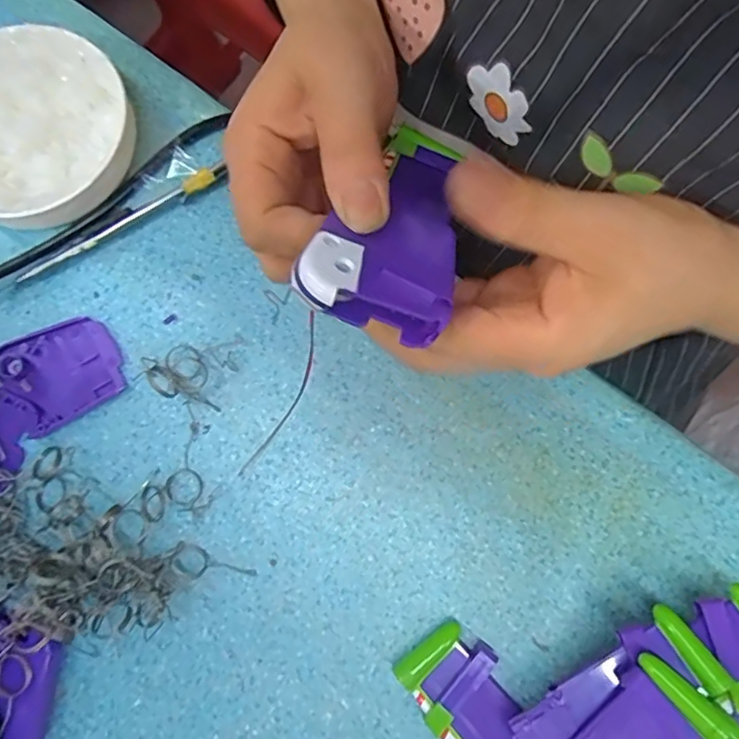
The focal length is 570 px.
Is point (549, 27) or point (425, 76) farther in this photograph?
point (425, 76)

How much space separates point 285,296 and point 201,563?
14.4cm

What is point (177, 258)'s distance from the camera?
0.309 meters

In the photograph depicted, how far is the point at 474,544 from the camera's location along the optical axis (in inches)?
11.37

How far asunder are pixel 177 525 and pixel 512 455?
0.175 metres

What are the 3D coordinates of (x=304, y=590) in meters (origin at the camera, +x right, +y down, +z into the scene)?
(-0.033, 0.111, 0.284)

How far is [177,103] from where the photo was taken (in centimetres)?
32.6

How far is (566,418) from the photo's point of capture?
0.986ft

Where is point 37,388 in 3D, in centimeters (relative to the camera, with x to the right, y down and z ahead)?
(-17.2, 1.0, 29.3)

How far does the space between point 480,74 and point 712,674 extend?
264mm

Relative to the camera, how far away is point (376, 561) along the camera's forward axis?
287 millimetres

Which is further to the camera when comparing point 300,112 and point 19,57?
point 19,57

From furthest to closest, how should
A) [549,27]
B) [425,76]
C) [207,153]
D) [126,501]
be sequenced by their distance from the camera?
1. [207,153]
2. [126,501]
3. [425,76]
4. [549,27]

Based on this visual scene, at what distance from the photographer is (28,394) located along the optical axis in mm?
290

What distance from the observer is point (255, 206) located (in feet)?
0.690

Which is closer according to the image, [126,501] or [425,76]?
[425,76]

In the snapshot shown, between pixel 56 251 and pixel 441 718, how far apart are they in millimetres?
303

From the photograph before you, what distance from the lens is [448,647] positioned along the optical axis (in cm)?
27.2

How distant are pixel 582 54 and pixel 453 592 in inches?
9.28

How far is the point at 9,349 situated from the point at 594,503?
0.311m

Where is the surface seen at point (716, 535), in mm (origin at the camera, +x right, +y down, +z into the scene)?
(173, 83, 291)

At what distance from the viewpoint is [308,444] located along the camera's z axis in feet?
0.973

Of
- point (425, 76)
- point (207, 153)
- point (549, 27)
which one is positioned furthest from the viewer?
point (207, 153)
